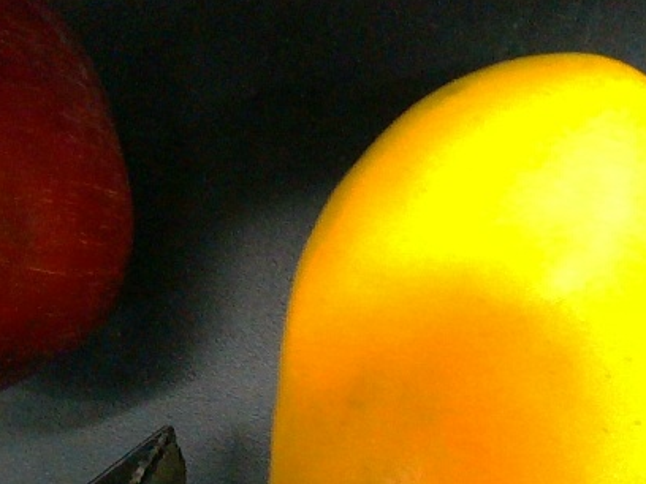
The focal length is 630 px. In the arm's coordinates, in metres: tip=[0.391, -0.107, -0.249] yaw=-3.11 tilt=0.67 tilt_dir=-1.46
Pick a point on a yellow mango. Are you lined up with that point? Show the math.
Yellow mango: at (504, 389)
Spot straight below the gripper: (427, 442)
Offset right in the image ≈ 0.007 m
Offset up in the image ≈ 0.008 m
Image right, in the arm's axes = (cos(yaw), sin(yaw)) = (cos(-3.11), sin(-3.11)) = (-1.000, -0.032)
Image up, in the arm's axes = (-sin(yaw), cos(yaw)) = (0.032, -1.000)
Move = offset right * image right + offset up * image up = 0.007 * (-1.000, -0.032) + 0.008 * (0.032, -1.000) = (-0.007, -0.008) m
Goal = tip + move = (0.391, -0.107) + (-0.007, -0.008) = (0.384, -0.115) m
Length of the move = sqrt((-0.007)^2 + (-0.008)^2) = 0.011 m
Lined up (within 0.02 m)? 0.011 < 0.02, so yes
